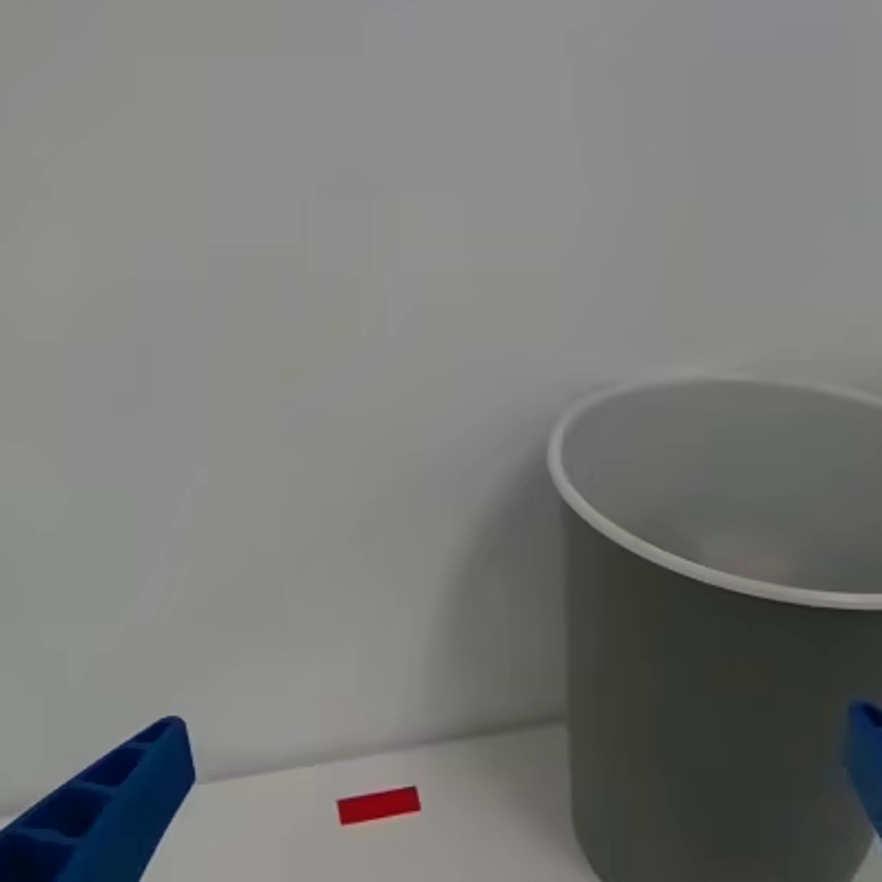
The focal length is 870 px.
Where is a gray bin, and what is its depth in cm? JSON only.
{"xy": [725, 588], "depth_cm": 30.4}
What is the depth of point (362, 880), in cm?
45.2
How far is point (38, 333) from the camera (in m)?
0.372
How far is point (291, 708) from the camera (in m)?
0.501
